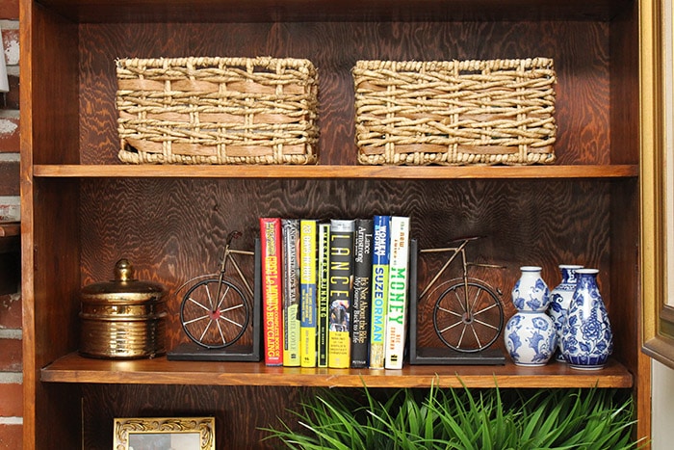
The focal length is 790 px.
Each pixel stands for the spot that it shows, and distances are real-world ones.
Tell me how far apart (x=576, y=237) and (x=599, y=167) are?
0.30 m

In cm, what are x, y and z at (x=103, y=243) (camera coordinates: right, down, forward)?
(-53, 4, 178)

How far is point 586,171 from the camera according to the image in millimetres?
1464

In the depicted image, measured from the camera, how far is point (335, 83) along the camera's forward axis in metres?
1.74

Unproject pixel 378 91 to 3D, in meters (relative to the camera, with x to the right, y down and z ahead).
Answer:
(0.08, -0.26, 1.52)

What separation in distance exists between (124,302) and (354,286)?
0.47 m

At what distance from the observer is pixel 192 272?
5.82 ft

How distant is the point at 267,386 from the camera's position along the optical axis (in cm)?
176

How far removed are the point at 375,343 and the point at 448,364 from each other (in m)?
0.16

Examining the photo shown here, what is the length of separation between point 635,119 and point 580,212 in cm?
29

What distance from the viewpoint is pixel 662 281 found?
4.20 feet

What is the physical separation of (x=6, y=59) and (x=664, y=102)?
1339 millimetres

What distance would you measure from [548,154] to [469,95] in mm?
189

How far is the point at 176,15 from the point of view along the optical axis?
1.70 meters

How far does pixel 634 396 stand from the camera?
1.48 metres

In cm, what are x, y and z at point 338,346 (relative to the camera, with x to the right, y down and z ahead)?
(0, 24, 156)

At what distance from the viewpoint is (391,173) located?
1.48 meters

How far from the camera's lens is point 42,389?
153cm
